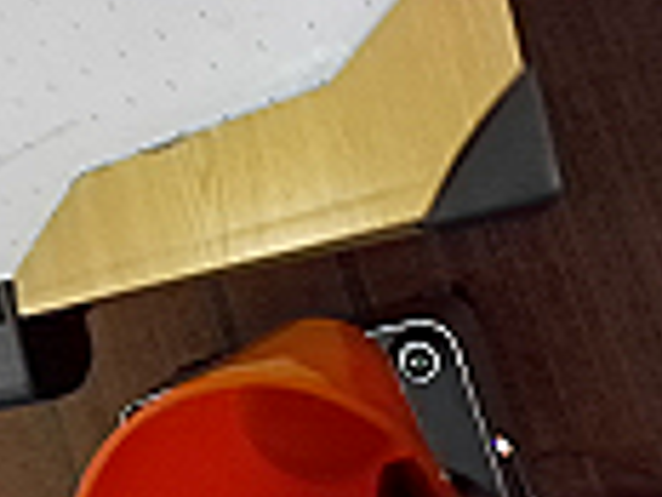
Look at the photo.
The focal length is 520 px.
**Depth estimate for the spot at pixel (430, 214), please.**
about 8 inches

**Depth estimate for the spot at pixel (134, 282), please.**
about 10 inches

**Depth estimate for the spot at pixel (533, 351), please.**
about 36 inches

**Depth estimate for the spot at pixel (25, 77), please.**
about 12 inches

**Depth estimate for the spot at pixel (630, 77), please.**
about 32 inches

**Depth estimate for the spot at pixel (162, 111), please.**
about 10 inches

